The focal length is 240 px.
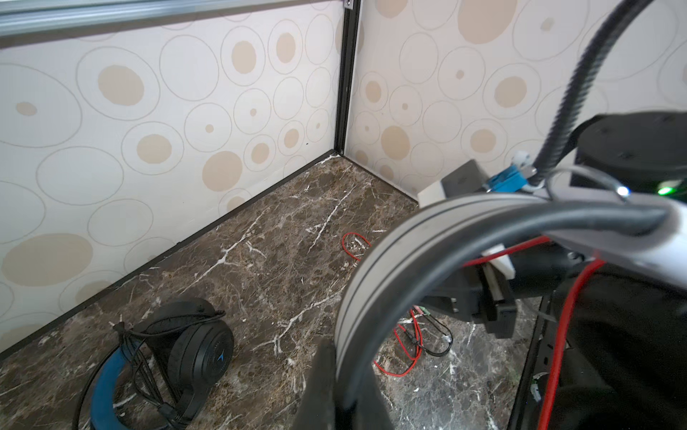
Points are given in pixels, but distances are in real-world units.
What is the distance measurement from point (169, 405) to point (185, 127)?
17.56 inches

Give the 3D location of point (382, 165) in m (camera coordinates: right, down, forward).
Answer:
(0.146, -0.163, 0.843)

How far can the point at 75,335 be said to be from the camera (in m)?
0.440

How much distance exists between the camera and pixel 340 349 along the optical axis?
7.2 cm

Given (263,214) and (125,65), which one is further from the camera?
(263,214)

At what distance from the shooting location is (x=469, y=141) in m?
0.615

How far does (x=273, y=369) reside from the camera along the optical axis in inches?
16.99

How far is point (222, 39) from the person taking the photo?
455 millimetres

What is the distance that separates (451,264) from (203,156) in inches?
23.97

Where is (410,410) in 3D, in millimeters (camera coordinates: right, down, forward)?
(120, 312, 411)

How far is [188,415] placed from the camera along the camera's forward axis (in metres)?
0.351

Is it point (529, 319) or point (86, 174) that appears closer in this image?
point (86, 174)

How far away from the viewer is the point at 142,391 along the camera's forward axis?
1.196 ft

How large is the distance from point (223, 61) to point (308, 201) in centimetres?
36.1

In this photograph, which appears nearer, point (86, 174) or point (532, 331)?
point (86, 174)

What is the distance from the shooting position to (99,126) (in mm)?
388

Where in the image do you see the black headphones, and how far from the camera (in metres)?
[178, 354], 0.352 metres

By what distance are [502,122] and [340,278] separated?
498 millimetres
